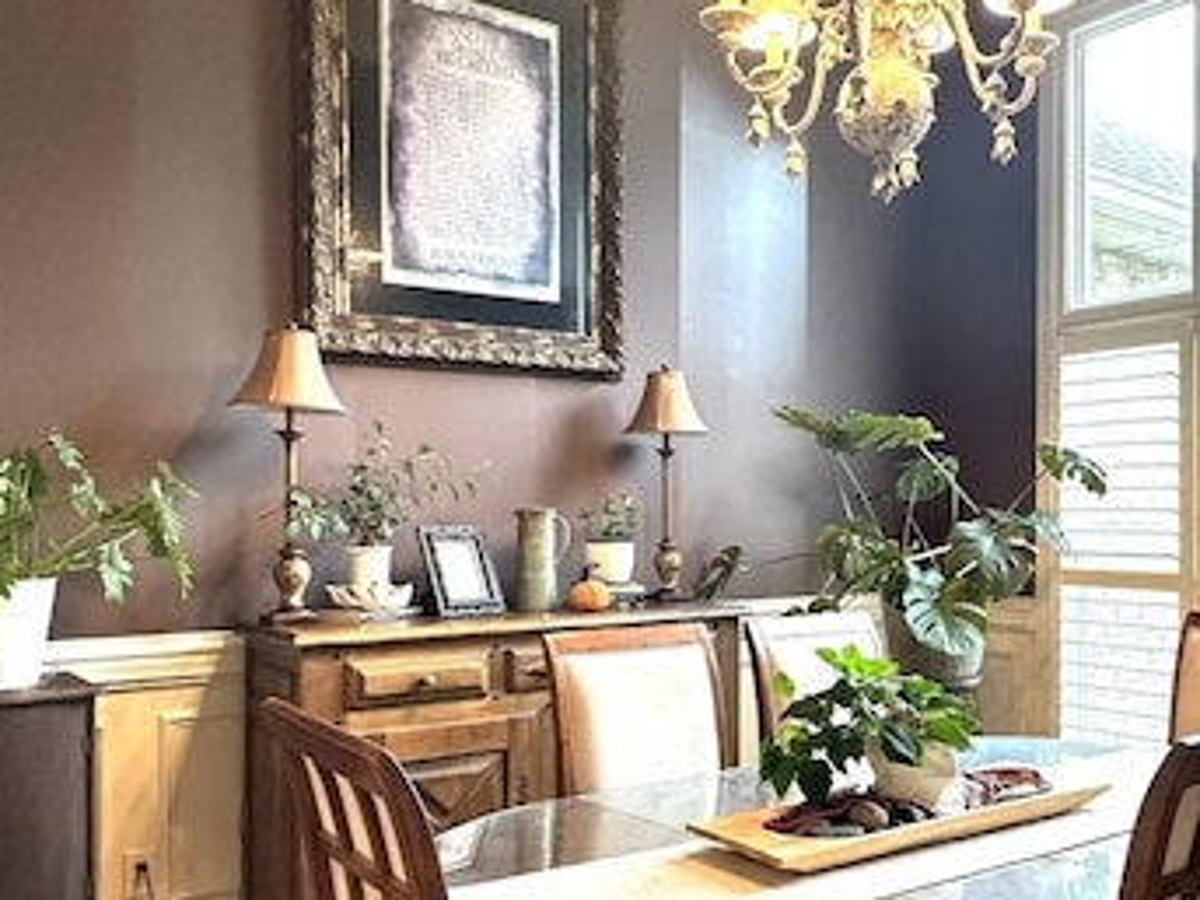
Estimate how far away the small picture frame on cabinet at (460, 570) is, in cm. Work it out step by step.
Edge pixels: (460, 524), (460, 618)
True span ≈ 26.4 cm
Span in the image = 618 − 524 = 94 px
Focal length ≈ 1230 px
Distance from the camera = focal length × true span / span in the image = 1230 × 26.4 / 94 = 345.4 cm
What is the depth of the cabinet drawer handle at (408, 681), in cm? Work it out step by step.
Edge pixels: (344, 683), (490, 671)
True span ≈ 36.7 cm
Span in the image = √((490 − 344)² + (683 − 671)²) = 146 px
Distance from the camera = focal length × true span / span in the image = 1230 × 36.7 / 146 = 309.2 cm
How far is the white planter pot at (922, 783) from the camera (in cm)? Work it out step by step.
Edge pixels: (872, 780), (962, 780)
True span ≈ 15.3 cm
Span in the image = 962 − 872 = 90 px
Distance from the camera = focal length × true span / span in the image = 1230 × 15.3 / 90 = 209.1 cm
